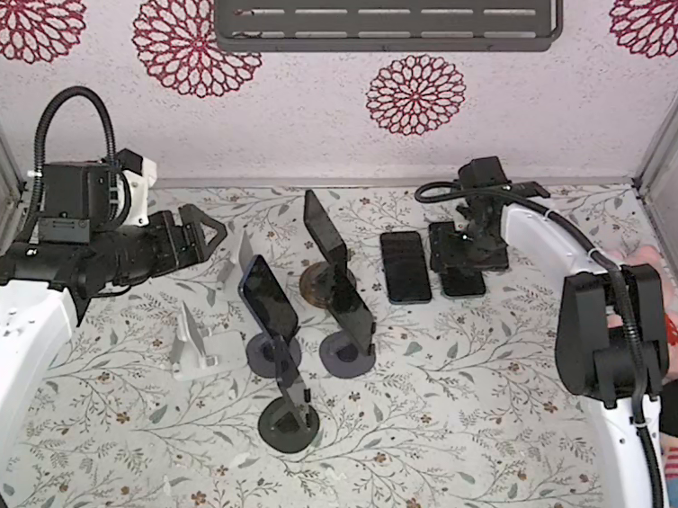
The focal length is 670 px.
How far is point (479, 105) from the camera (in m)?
1.169
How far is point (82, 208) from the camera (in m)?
0.633
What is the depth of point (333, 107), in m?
1.169
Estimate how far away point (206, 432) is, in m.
0.933
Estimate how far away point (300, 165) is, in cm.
126.5
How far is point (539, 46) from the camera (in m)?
0.955
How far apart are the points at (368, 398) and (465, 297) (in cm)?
24.0
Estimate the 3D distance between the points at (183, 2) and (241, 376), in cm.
56.8
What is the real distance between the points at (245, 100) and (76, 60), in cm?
27.8
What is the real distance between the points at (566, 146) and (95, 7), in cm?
84.9
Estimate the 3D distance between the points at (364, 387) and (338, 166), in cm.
45.9
